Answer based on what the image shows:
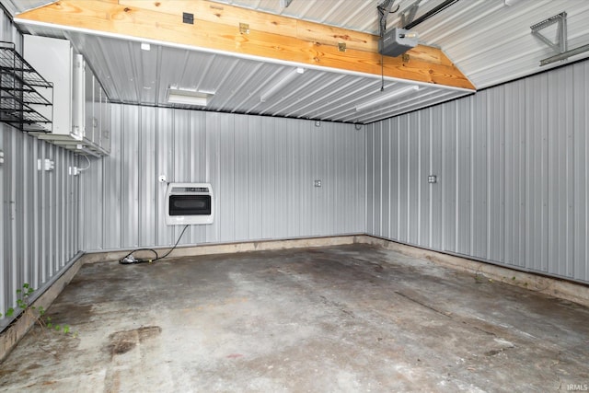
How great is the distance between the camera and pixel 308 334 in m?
3.02

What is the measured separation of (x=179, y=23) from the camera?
3.43 m

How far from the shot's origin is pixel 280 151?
722 centimetres

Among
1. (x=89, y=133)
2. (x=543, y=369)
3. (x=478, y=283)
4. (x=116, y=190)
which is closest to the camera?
(x=543, y=369)

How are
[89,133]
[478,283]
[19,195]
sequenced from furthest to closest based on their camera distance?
[478,283], [89,133], [19,195]

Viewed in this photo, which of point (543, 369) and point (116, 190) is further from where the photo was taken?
point (116, 190)

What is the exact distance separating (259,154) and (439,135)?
3.55 meters

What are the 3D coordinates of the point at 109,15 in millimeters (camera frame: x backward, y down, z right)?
(-3197, -1773, -1813)

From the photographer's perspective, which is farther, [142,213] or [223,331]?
[142,213]

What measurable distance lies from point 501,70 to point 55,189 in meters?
6.10

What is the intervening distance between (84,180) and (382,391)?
18.8ft

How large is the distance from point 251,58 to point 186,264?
11.9ft

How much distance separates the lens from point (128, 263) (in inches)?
222

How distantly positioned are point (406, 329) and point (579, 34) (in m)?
3.71

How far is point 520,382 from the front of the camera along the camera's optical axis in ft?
7.52

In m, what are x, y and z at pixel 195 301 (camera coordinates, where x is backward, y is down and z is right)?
(-3.89, 1.25, -1.18)

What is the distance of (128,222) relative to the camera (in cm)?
600

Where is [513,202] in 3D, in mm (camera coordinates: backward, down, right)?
(-4742, 80, 3183)

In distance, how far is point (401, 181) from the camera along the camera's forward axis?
6.92 meters

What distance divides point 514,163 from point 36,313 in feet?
20.1

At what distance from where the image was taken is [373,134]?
25.5 feet

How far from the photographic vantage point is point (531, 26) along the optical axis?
373cm

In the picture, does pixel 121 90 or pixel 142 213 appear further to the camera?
pixel 142 213
